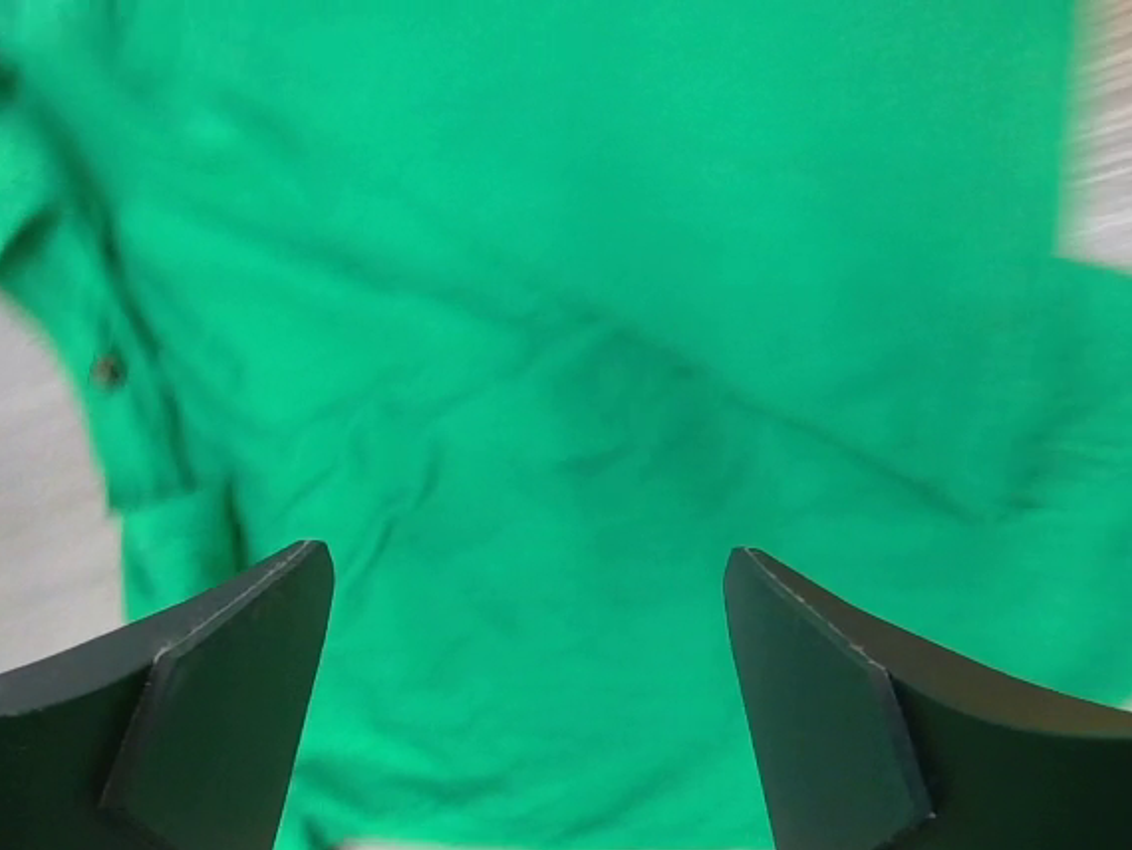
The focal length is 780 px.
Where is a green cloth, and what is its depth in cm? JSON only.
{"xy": [537, 306], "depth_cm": 29.8}
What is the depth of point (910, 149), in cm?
25.3
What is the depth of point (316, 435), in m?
0.333
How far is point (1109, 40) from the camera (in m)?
0.234
